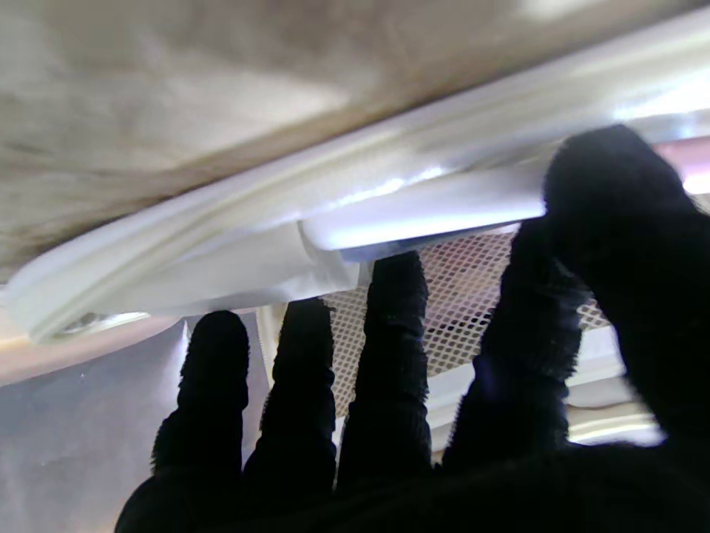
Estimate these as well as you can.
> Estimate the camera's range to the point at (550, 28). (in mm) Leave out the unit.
53
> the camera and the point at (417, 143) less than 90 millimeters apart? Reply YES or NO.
YES.
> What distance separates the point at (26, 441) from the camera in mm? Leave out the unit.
332
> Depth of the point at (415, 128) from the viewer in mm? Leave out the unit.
62
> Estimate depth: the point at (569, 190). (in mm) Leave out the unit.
63
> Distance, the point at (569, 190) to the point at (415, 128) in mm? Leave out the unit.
26
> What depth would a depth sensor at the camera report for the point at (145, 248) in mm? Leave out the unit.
76
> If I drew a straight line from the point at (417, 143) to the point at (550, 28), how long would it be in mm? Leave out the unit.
22
